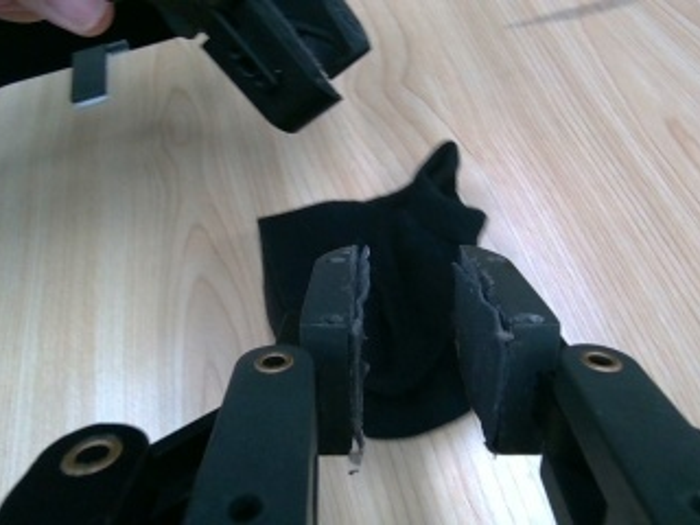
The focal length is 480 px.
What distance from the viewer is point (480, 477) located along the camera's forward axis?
0.15m

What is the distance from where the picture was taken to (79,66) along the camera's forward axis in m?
0.28

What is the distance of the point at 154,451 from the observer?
0.209ft

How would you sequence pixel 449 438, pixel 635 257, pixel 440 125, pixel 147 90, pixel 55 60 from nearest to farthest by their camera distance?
pixel 449 438
pixel 635 257
pixel 440 125
pixel 147 90
pixel 55 60

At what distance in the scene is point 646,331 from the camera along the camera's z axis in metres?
0.17

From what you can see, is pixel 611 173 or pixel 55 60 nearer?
pixel 611 173

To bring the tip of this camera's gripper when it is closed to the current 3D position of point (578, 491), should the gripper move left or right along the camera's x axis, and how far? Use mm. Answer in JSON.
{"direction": "right", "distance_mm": 18}

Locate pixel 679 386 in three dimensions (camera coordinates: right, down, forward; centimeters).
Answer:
(11.3, 4.3, 15.8)

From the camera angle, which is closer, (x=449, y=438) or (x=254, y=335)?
(x=449, y=438)

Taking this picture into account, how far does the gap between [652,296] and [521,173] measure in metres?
0.07

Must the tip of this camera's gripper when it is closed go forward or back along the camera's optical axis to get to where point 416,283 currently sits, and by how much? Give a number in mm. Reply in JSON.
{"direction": "forward", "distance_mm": 69}

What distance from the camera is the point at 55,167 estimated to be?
0.825ft

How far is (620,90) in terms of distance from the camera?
0.22 m

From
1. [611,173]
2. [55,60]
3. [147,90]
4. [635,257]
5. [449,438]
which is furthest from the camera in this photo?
[55,60]

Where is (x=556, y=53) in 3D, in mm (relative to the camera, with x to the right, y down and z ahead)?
(108, -109, 241)

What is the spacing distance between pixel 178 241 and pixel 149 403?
72mm

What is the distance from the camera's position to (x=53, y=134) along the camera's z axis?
264mm

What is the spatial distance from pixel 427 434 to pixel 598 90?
18.3 cm

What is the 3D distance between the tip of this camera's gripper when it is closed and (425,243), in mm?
78

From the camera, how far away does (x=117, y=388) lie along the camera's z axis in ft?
0.62

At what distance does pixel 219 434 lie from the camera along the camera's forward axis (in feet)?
0.19

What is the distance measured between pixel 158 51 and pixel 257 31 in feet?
0.59

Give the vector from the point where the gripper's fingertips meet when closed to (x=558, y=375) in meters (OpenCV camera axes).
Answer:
(0.018, 0.011, -0.041)

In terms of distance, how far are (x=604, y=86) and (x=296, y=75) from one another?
16.6 centimetres

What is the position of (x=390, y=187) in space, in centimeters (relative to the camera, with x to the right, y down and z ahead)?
(1.9, -3.4, 21.5)

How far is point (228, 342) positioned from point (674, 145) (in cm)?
21.1

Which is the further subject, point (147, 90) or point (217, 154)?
point (147, 90)
